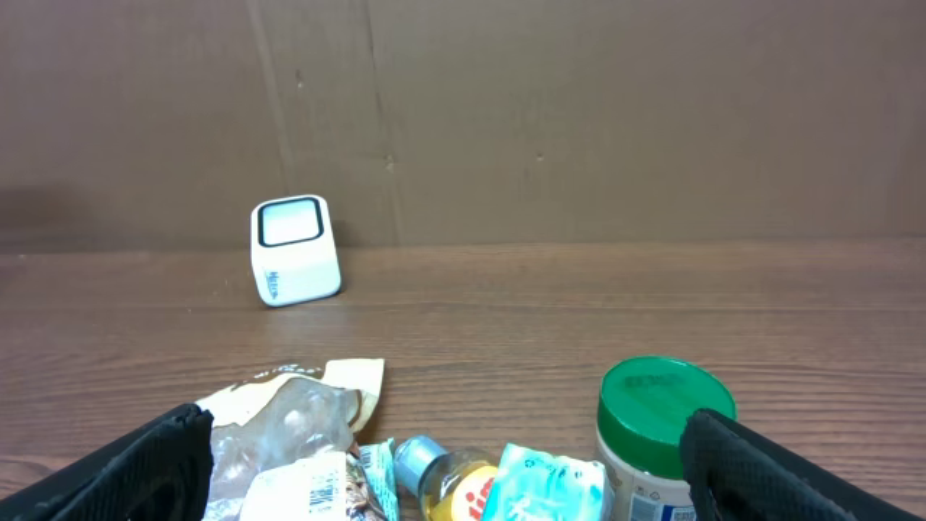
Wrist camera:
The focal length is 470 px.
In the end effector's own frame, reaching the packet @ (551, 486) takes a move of 41 mm to the right, 110 mm down and 77 mm forward.
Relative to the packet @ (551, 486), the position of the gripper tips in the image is higher.
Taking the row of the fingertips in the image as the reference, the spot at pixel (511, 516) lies below it.
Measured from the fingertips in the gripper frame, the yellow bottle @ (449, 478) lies 6 mm to the left, 146 mm down and 112 mm forward.
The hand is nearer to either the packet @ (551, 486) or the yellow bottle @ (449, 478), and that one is the packet.
